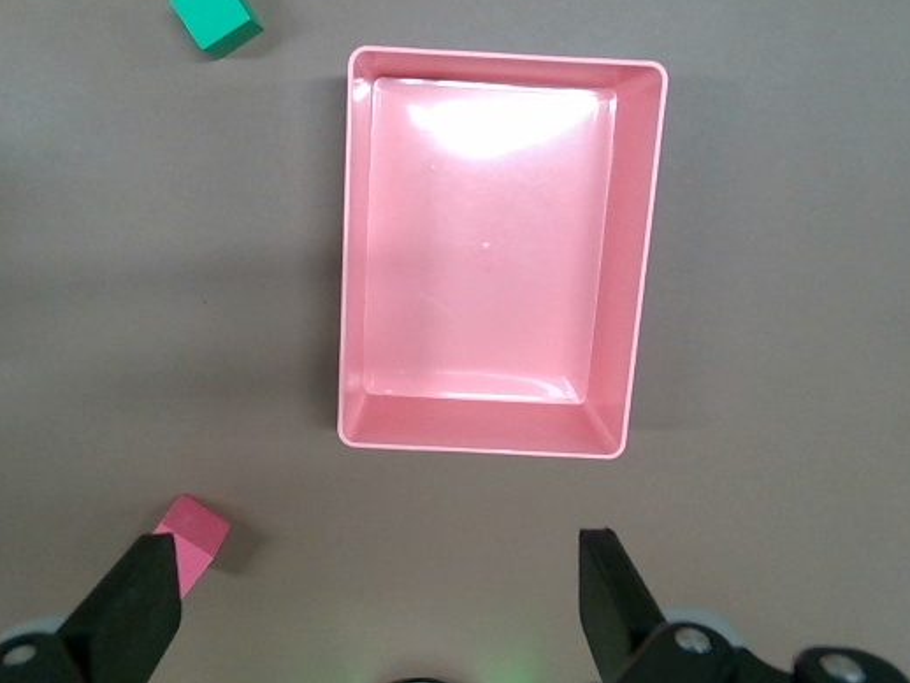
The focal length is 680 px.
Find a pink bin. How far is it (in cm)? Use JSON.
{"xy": [499, 253], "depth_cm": 63.5}
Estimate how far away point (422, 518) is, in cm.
69.6
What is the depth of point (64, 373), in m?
0.667
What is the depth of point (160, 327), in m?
0.656
